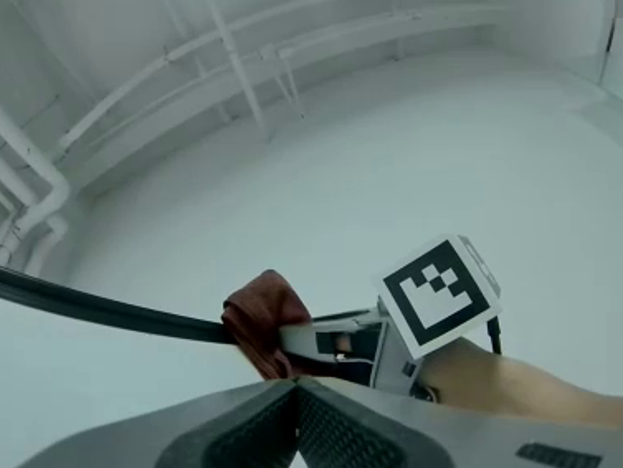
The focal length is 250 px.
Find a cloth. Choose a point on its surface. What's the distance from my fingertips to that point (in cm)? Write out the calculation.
Where the fingertips would meet: at (307, 373), depth ~ 11.0 cm
Cloth: at (265, 305), depth ~ 25.2 cm
Ahead = object depth - fingertip depth = 25.2 - 11.0 = 14.2 cm
Right of the fingertips ~ -3.4 cm
Down from the fingertips ~ -0.6 cm
Total distance = sqrt(ahead**2 + right**2 + down**2) = sqrt(14.2**2 + (-3.4)**2 + (-0.6)**2) = 14.6 cm
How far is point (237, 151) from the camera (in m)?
1.375
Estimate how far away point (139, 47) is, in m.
1.194
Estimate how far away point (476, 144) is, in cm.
87.8
